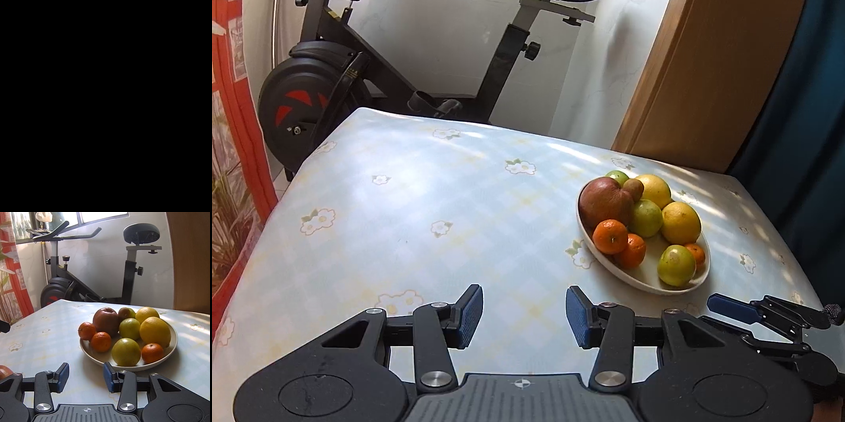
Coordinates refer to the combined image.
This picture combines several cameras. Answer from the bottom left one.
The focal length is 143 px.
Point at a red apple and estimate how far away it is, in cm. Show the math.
Pixel: (105, 320)
Edge pixels: (93, 317), (119, 324)
Span in the image = √((119 - 93)² + (324 - 317)²) = 27 px
True span ≈ 5.7 cm
Distance = focal length · true span / span in the image = 143 · 5.7 / 27 = 30.2 cm
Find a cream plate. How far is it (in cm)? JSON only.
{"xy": [172, 340], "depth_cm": 23.2}
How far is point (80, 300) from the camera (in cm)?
104.8
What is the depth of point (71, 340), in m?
0.338
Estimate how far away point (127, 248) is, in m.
0.663
